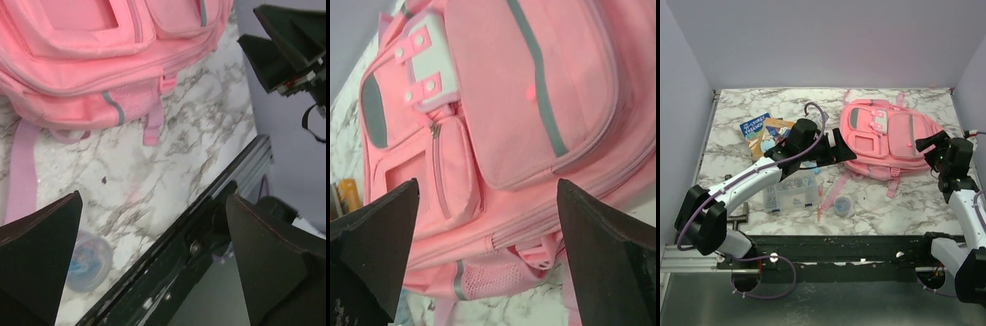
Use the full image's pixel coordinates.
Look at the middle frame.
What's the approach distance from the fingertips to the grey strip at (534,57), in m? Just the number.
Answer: 0.12
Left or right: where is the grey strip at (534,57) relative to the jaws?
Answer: right
